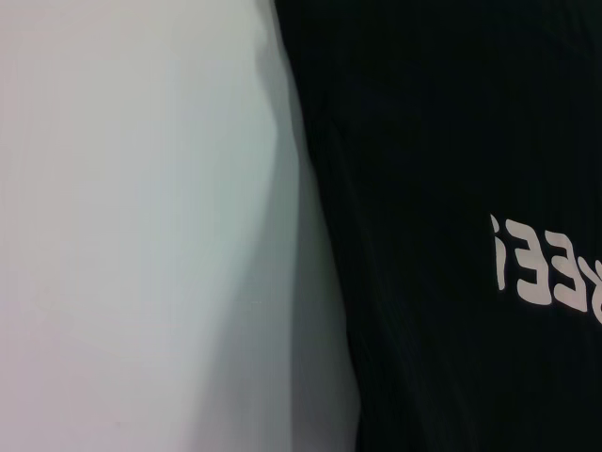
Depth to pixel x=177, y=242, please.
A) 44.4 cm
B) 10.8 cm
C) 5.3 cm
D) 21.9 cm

D)

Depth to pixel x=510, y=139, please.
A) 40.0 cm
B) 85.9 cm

A)

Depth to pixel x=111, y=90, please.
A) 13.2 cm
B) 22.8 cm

B)

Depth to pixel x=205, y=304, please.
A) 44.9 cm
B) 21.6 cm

B)

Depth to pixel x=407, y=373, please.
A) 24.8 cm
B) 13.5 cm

A)

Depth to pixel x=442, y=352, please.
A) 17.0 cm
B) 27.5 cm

B)

